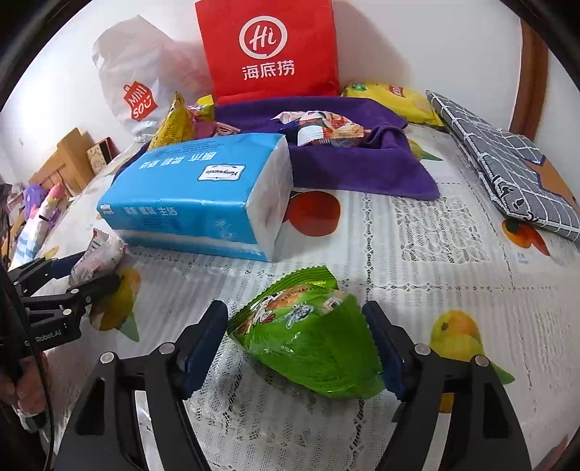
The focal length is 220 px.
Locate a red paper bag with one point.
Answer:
(268, 51)

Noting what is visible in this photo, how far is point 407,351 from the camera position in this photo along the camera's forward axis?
0.221ft

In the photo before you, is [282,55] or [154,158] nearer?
[154,158]

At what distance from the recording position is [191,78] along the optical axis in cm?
31.2

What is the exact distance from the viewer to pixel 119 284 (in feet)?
0.475

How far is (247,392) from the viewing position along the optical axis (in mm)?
93

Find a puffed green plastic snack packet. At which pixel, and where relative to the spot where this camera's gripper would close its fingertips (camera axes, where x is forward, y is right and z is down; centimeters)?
[308, 344], offset (-5.5, 0.4, -0.1)

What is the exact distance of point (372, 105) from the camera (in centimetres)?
26.6

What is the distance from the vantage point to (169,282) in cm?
14.3

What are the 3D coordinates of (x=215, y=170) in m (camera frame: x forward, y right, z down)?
(0.120, -0.047, -0.045)

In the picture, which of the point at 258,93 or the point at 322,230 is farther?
the point at 258,93

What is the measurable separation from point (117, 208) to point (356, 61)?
1.545 ft

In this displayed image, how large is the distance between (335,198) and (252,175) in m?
0.088

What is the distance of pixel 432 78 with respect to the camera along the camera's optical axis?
29.7 centimetres

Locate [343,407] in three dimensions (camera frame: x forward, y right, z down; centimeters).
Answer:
(8.4, 2.3, 7.7)

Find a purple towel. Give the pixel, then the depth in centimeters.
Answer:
(363, 170), 17.3 centimeters

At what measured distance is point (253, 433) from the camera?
0.077 meters

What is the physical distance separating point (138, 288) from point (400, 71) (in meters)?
0.543

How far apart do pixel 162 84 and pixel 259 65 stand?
0.191 metres

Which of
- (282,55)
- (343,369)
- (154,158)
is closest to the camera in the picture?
(343,369)
